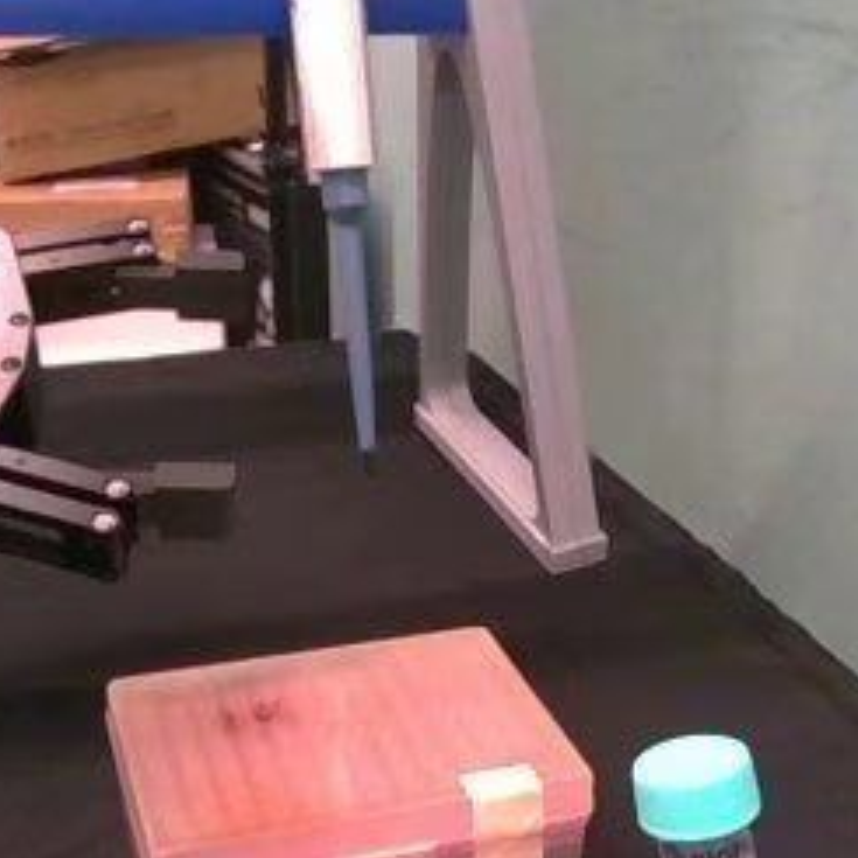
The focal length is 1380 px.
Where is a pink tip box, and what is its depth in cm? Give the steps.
Location: (334, 796)
Edges: (138, 850), (580, 754)
Size in the image = √((580 − 138)² + (850 − 754)²) = 452 px
Actual size ≈ 11.8 cm
Distance = focal length × actual size ÷ size in the image = 1380 × 11.8 ÷ 452 = 36.0 cm
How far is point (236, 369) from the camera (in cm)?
74.6
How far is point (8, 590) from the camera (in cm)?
53.9
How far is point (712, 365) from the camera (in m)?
1.045
